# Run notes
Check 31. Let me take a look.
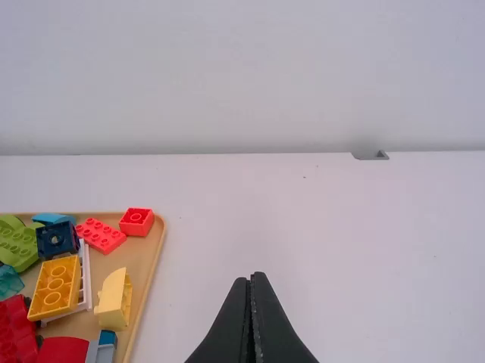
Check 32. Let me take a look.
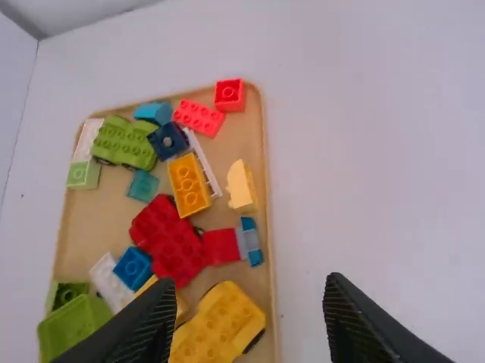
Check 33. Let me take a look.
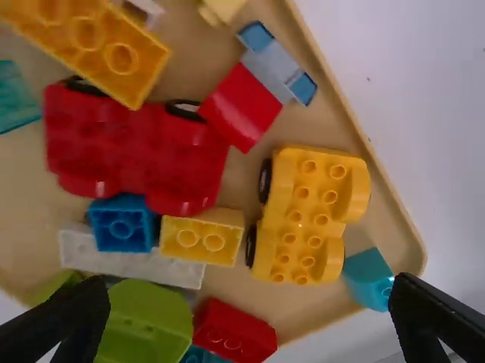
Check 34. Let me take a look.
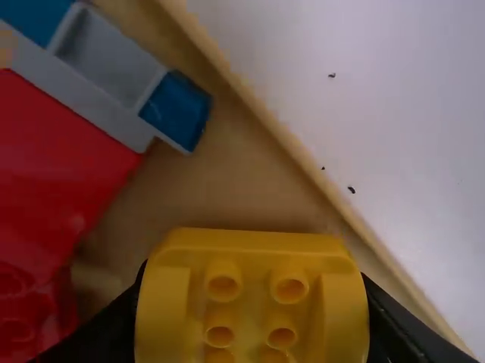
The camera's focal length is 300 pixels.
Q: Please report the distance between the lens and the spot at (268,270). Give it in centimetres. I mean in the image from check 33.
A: Around 19 cm.
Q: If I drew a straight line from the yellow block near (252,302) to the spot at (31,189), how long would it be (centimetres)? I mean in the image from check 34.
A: My estimate is 6 cm.
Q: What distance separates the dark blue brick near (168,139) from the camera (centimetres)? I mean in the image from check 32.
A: The camera is 32 cm from the dark blue brick near (168,139).
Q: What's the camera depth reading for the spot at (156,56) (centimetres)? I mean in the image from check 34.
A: That's 8 cm.
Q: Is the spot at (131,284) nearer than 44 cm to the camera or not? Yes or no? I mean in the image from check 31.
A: yes
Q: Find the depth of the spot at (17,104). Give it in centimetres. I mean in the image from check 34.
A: It's 7 cm away.
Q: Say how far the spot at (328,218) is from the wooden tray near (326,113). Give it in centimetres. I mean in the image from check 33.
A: Roughly 6 cm.
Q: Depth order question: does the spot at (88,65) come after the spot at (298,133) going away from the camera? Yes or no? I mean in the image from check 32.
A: yes
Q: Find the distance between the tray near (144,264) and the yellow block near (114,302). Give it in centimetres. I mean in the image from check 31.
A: Best guess: 7 cm.
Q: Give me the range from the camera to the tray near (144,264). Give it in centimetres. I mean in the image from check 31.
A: Looks like 33 cm.
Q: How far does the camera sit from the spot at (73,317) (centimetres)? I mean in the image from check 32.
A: That's 29 cm.
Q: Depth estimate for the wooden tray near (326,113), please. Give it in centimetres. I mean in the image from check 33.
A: Roughly 18 cm.
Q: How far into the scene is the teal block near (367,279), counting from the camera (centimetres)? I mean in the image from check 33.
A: 21 cm or so.
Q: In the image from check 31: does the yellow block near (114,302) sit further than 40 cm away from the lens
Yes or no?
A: no
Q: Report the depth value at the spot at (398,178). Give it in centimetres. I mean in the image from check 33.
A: 20 cm.
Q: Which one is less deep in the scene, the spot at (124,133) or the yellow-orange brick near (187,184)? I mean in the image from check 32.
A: I'd say the yellow-orange brick near (187,184).
